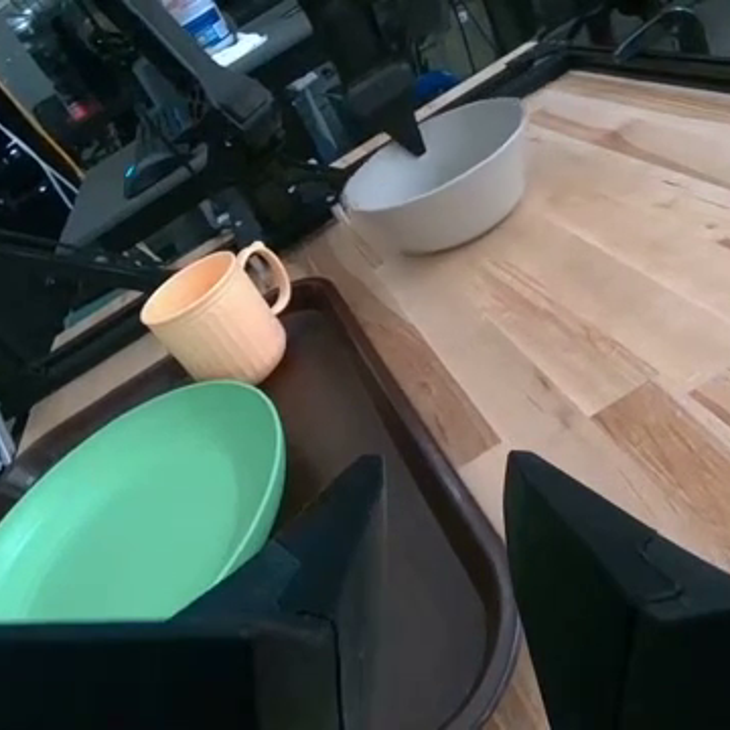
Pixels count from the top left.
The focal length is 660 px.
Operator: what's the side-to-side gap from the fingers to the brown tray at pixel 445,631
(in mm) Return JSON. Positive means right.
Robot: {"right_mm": 19}
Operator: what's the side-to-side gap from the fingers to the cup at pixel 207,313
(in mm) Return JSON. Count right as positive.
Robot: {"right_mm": -135}
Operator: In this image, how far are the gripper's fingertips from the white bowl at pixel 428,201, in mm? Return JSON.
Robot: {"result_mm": 448}
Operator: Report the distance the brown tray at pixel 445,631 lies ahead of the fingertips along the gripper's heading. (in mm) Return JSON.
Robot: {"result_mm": 135}
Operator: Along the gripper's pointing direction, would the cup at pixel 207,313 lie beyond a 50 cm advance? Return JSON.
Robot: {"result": false}
